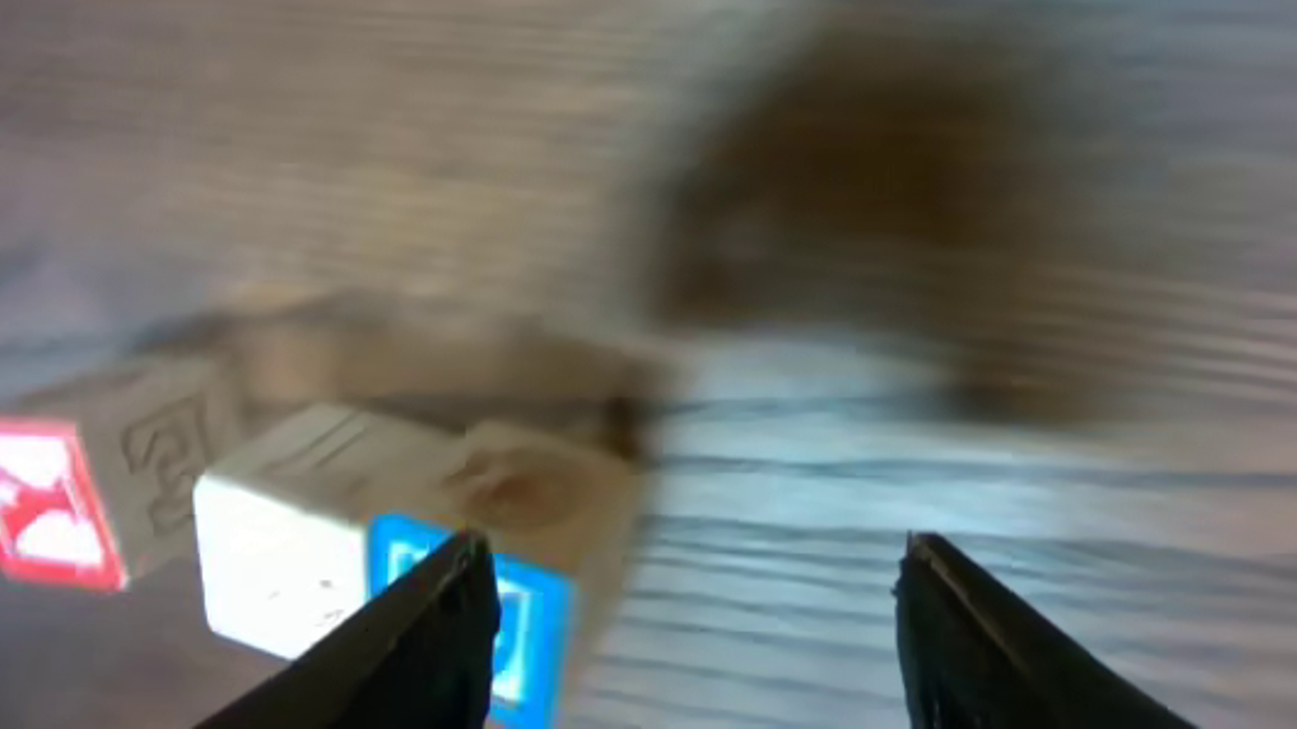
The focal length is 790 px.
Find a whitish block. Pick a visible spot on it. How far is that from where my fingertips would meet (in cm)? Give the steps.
Where the fingertips would meet: at (690, 577), depth: about 9.5 cm
Whitish block: at (84, 459), depth: about 12.4 cm
Ahead = object depth - fingertip depth = 12.4 - 9.5 = 2.9 cm
Right of the fingertips: about -9.6 cm
Down from the fingertips: about -0.8 cm
Distance = sqrt(ahead^2 + right^2 + down^2) = sqrt(2.9^2 + (-9.6)^2 + (-0.8)^2) = 10.1 cm
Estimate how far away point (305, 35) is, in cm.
12.4
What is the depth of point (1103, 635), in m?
0.116
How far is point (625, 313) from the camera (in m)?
0.122
